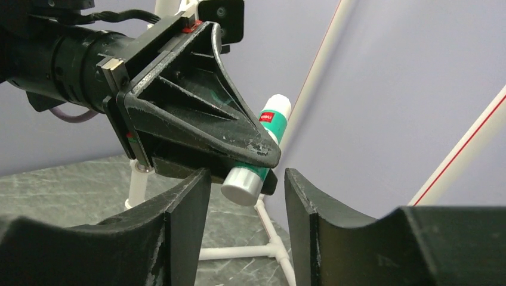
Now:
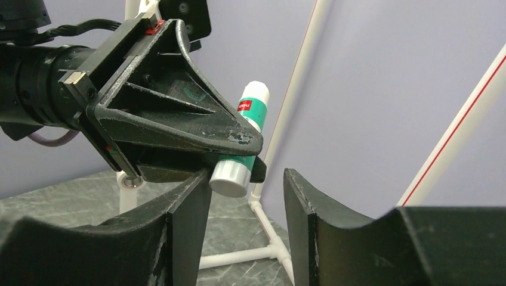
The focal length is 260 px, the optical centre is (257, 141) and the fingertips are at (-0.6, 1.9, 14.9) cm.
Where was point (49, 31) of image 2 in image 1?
[93, 15]
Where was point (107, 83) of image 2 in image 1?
[140, 74]
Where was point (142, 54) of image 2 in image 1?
[176, 51]
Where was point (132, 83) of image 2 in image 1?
[164, 78]
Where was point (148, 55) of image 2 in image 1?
[183, 52]
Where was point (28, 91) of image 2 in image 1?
[62, 68]
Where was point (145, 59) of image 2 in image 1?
[178, 57]
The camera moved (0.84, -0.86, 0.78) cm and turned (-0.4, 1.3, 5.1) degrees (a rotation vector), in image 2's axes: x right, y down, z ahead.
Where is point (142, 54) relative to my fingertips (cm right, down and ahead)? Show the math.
In image 1: (176, 51)
Lens distortion: small
With the camera's turn undone = (176, 51) rotated by (0.4, -1.3, -5.1) degrees = (161, 56)
Parallax in x = 161 - 142 = 19 px
Pixels from centre = 161 - 257 = -96 px
Depth = (focal length * move right - pixels from centre * move ahead) / parallax = (260 * 0.84 - (-96) * 0.78) / 19 = (218.4 - (-74.88)) / 19 = 293.28 / 19 = 15.4 cm
Right of the camera = (x - centre x) * depth / focal length = (142 - 257) * 15.4 / 260 = -6.8 cm
Down from the camera = (y - centre y) * depth / focal length = (54 - 141) * 15.4 / 260 = -5.2 cm
From the fingertips = (right, down, depth) - fingertips = (-6.8, -5.2, 15.4) - (-0.6, 1.9, 14.9) = (-6.2, -7.1, 0.5) cm
Would the fingertips close on that exact spot? no
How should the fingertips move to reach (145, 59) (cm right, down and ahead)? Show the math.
In image 1: (178, 57)
Lens distortion: small
With the camera's turn undone = (178, 57) rotated by (0.4, -1.3, -5.1) degrees = (164, 62)
Parallax in x = 164 - 145 = 19 px
Pixels from centre = 164 - 257 = -93 px
Depth = (focal length * move right - pixels from centre * move ahead) / parallax = (260 * 0.84 - (-93) * 0.78) / 19 = (218.4 - (-72.54)) / 19 = 290.94 / 19 = 15.3 cm
Right of the camera = (x - centre x) * depth / focal length = (145 - 257) * 15.3 / 260 = -6.6 cm
Down from the camera = (y - centre y) * depth / focal length = (59 - 141) * 15.3 / 260 = -4.8 cm
From the fingertips = (right, down, depth) - fingertips = (-6.6, -4.8, 15.3) - (-0.6, 1.9, 14.9) = (-6.0, -6.7, 0.4) cm
Would the fingertips close on that exact spot? no
